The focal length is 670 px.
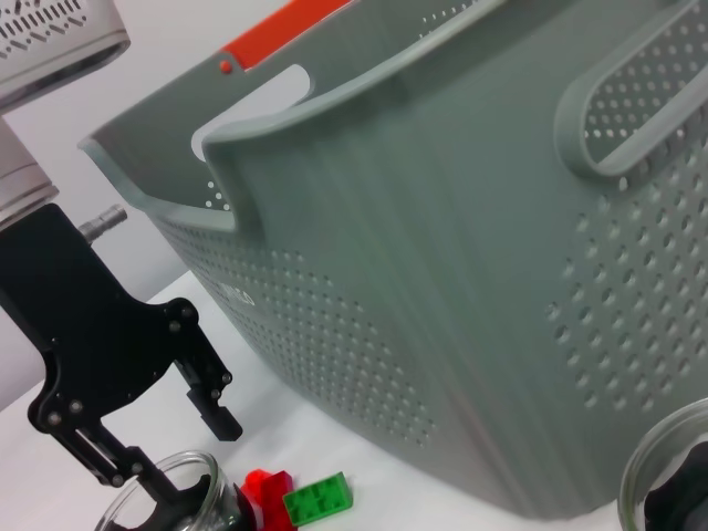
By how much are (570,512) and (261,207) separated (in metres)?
0.17

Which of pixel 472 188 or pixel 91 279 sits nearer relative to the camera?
pixel 472 188

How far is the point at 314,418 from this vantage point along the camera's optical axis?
411 mm

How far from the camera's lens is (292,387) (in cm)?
42.9

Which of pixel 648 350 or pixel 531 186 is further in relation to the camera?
pixel 648 350

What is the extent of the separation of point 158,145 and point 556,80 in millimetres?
347

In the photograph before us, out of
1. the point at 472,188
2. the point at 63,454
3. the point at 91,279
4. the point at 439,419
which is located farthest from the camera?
the point at 63,454

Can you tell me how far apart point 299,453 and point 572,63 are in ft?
0.91

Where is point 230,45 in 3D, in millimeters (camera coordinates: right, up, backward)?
(-95, 164, -494)

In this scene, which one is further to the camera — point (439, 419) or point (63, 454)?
point (63, 454)

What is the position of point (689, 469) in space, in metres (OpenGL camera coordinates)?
(0.108, -0.066, -0.222)

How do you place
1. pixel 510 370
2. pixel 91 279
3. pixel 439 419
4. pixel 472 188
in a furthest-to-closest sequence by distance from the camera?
pixel 91 279 → pixel 439 419 → pixel 510 370 → pixel 472 188

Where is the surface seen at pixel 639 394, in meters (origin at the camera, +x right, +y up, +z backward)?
(0.102, -0.046, -0.246)

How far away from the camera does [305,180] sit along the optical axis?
19.1 centimetres

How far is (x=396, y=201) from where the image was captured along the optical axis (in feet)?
0.61

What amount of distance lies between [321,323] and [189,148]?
263 mm

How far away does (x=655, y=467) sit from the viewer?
228 mm

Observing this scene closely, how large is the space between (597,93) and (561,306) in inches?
2.62

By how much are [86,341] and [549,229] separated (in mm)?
220

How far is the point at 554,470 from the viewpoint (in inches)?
9.70

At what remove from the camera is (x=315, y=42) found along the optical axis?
20.22 inches

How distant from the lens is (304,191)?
0.645 ft

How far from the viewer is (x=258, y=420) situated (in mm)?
440
